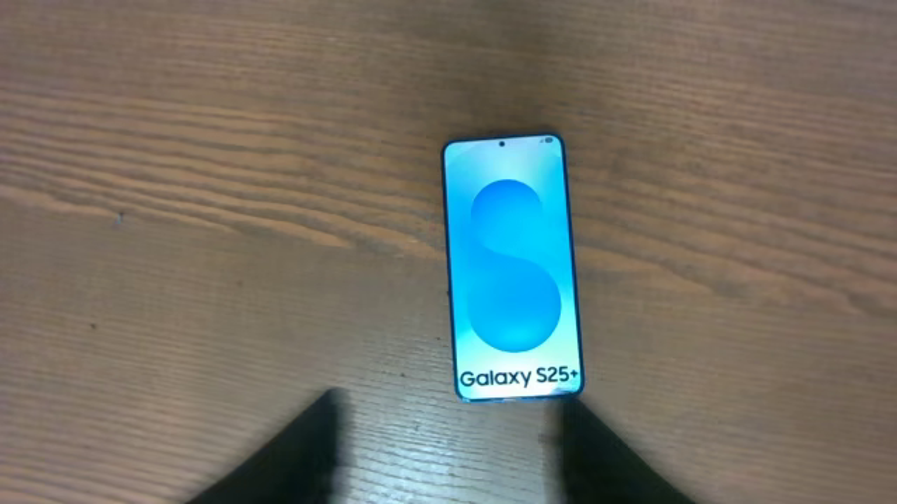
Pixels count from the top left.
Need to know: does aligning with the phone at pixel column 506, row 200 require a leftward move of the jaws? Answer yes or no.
No
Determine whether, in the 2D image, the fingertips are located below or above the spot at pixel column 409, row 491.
Above
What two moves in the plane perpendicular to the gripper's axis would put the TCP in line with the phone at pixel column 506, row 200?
Right: 1.3 inches, then down: 0.8 inches
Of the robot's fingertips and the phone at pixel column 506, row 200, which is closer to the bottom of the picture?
The robot's fingertips
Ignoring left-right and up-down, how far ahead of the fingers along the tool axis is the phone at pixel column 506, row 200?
7.5 inches
